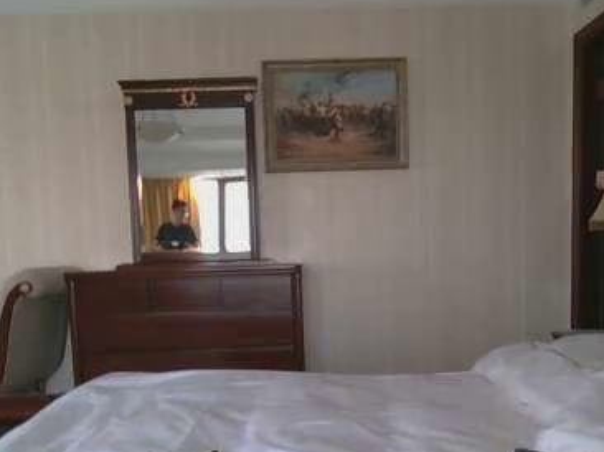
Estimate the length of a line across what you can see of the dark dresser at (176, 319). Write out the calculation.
Real size ≈ 111.9 cm
Edge pixels: (71, 325), (301, 312)
Size in pixels = sqrt((301 - 71)^2 + (325 - 312)^2) = 230 px
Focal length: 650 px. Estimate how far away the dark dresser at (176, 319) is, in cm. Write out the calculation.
Depth = focal length * real size / size in pixels = 650 * 111.9 / 230 = 316.2 cm
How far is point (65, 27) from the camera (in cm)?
346.5
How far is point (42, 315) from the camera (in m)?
3.086
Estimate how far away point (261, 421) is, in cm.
123.5
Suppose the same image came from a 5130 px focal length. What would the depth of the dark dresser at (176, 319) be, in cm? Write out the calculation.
Depth = focal length * real size / size in pixels = 5130 * 111.9 / 230 = 2495.9 cm
